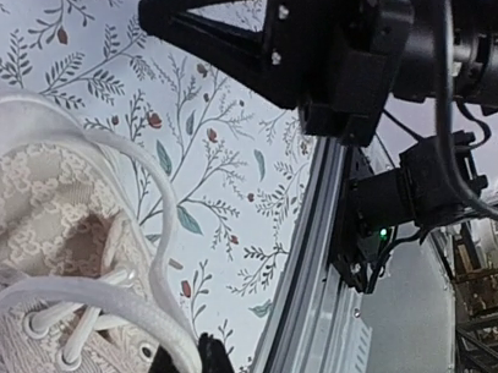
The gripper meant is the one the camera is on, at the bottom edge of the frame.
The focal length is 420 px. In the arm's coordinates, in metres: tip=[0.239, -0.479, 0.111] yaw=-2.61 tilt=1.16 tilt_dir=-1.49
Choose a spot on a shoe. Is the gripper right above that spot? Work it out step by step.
Shoe: pixel (26, 241)
Where the gripper would land: (86, 353)
Gap right in the picture ≈ -0.017 m
Gap up in the picture ≈ 0.040 m
Picture right, in the arm's axes = (cos(yaw), sin(yaw)) = (cos(-2.61), sin(-2.61)) = (-0.862, -0.507)
Picture up, in the arm's axes = (-sin(yaw), cos(yaw)) = (0.507, -0.862)
Move = gap right * picture right + gap up * picture up = -0.017 * (-0.862, -0.507) + 0.040 * (0.507, -0.862) = (0.035, -0.026) m
Goal = tip + move = (0.239, -0.479) + (0.035, -0.026) = (0.274, -0.505) m
Length of the move = sqrt(0.035^2 + (-0.026)^2) = 0.044 m
Lined up (within 0.02 m)? 0.044 >= 0.02, so no
